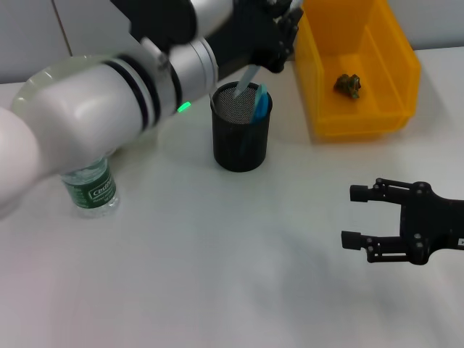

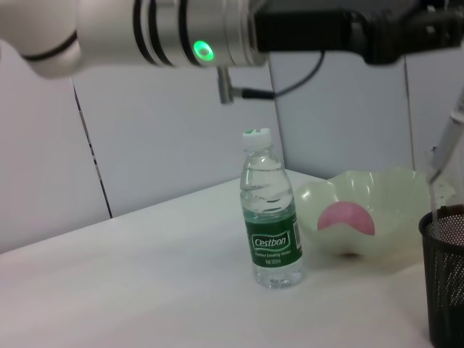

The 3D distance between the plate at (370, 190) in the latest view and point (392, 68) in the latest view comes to 18.1 cm.
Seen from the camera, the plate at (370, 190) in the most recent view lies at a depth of 65.3 cm.
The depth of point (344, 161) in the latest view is 81.0 cm.
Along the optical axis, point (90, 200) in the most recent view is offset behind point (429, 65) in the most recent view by 28.5 cm.
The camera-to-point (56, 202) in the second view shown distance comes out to 83.8 cm.
